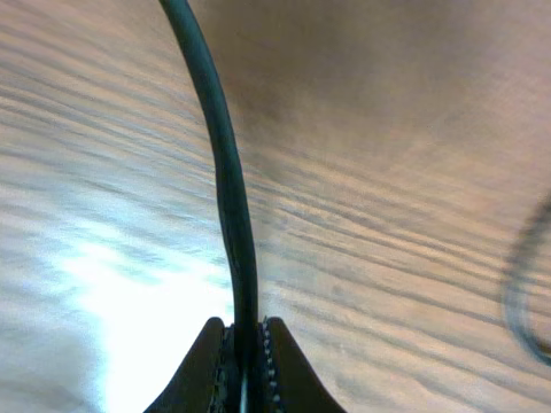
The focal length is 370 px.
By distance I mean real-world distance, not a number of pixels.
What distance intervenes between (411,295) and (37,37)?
18.6 centimetres

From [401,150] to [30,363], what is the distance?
0.187m

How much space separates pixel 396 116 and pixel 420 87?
0.014m

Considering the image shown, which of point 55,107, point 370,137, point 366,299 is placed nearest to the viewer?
point 55,107

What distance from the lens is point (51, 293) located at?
0.151m

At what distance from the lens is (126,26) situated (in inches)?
4.99

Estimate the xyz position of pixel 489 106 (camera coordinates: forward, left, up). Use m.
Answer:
(0.157, -0.086, 0.041)

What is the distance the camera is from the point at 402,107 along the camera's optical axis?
151mm

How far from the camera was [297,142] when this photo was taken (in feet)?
0.488

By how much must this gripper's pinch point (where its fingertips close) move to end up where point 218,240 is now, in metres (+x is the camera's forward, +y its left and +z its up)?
(0.061, 0.016, 0.020)

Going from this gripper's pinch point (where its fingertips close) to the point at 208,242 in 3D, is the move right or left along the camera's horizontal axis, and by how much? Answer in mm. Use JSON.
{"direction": "left", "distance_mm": 20}

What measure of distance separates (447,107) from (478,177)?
35 mm

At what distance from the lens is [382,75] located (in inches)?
5.77

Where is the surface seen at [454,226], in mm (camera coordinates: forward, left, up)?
(171, -79, -9)

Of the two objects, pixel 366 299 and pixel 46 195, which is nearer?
pixel 46 195

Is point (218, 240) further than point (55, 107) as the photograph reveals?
Yes

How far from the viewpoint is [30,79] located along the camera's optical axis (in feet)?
0.415

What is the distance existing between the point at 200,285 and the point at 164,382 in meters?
0.055

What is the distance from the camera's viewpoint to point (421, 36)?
0.474 ft

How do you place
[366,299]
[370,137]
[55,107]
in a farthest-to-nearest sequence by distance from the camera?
[366,299], [370,137], [55,107]

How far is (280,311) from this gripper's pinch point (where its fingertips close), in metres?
0.077

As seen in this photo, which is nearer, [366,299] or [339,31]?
[339,31]

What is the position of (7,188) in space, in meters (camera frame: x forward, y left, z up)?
(0.136, 0.104, 0.007)

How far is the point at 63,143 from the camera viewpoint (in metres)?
0.135

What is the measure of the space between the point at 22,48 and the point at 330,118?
0.115m

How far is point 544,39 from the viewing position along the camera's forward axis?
15.3cm

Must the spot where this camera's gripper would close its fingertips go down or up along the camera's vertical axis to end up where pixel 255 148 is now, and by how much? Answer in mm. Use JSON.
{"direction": "up", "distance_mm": 57}
